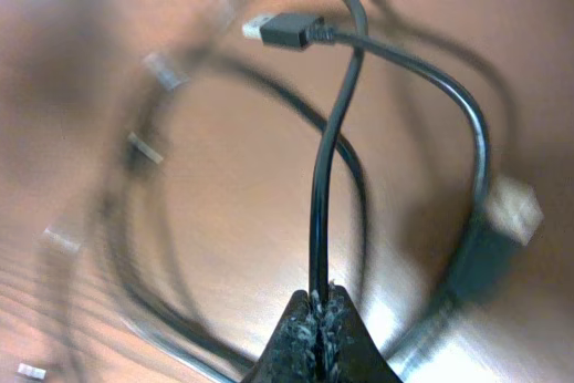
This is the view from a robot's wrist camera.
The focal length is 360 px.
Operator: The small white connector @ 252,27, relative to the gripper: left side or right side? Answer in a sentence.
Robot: Measured against the claw, the small white connector @ 252,27 lies left.
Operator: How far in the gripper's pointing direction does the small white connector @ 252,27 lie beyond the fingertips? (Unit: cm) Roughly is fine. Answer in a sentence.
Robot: Along the gripper's pointing direction, the small white connector @ 252,27 lies ahead of the fingertips by 13 cm.
